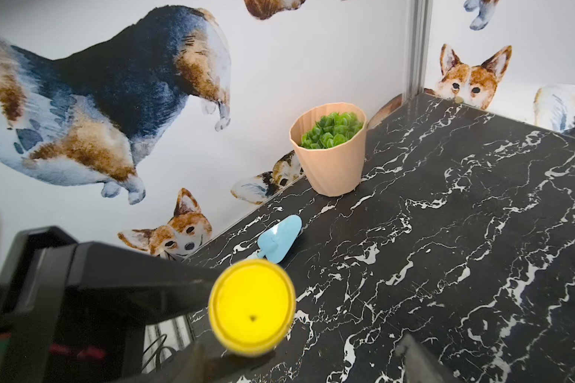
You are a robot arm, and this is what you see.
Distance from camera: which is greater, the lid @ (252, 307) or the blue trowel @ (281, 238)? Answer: the blue trowel
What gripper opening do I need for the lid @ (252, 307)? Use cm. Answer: 3.1 cm
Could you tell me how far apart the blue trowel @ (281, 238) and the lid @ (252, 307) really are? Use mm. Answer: 355 mm
